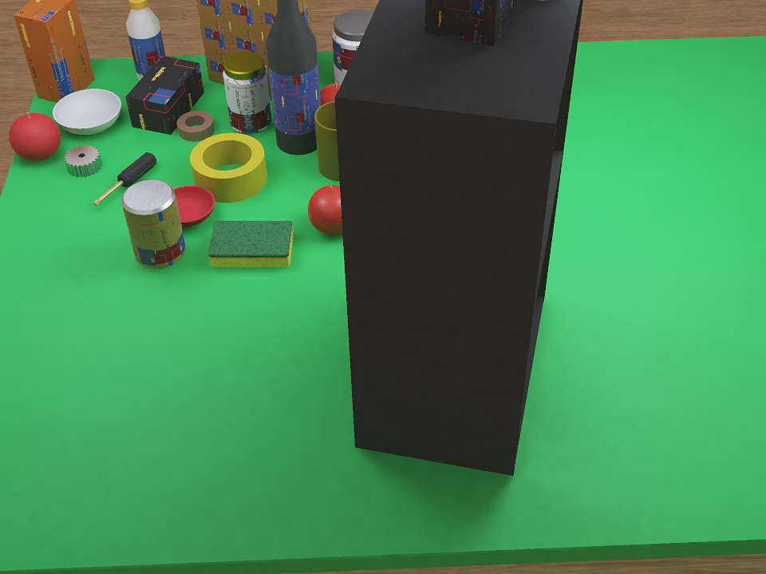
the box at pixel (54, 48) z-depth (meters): 1.74
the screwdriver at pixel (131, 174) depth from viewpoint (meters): 1.65
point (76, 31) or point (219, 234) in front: point (219, 234)
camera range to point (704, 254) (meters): 1.53
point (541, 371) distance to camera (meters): 1.38
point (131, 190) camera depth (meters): 1.48
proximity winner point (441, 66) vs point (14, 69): point (441, 66)
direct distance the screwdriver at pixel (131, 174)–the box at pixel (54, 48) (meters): 0.28
